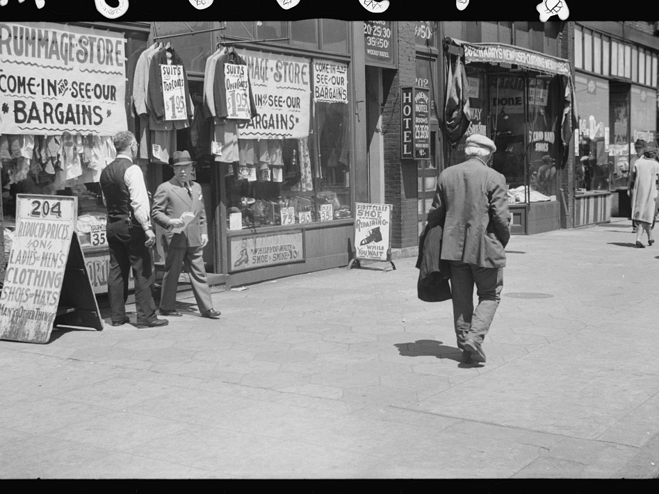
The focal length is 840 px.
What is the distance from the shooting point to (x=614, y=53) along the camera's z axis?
22.2m

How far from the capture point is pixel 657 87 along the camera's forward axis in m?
26.1

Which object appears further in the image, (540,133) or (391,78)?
(540,133)

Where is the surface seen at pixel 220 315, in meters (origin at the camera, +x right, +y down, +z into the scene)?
(-1.20, 0.75, 9.18)

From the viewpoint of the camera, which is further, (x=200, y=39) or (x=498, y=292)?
(x=200, y=39)

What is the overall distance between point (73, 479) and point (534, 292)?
752 centimetres

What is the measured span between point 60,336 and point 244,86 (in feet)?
14.1

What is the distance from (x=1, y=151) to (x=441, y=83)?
950 centimetres

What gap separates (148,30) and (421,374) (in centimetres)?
564

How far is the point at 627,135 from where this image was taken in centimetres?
2341

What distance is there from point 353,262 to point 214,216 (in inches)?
111

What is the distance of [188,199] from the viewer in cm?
902

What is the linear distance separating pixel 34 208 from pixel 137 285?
1.28 m

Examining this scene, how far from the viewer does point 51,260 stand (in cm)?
800

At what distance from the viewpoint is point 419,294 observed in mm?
7168

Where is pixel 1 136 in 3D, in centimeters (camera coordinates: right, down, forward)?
(-332, -112, 846)

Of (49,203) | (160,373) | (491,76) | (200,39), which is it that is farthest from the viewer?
(491,76)

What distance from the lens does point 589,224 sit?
21176 millimetres

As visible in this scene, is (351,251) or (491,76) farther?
(491,76)

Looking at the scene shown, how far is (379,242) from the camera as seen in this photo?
12735 millimetres

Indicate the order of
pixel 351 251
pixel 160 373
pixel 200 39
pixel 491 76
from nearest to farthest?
1. pixel 160 373
2. pixel 200 39
3. pixel 351 251
4. pixel 491 76

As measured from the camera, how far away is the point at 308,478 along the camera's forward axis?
436 centimetres

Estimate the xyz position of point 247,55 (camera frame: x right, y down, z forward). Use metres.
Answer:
(-1.12, -2.60, 11.36)
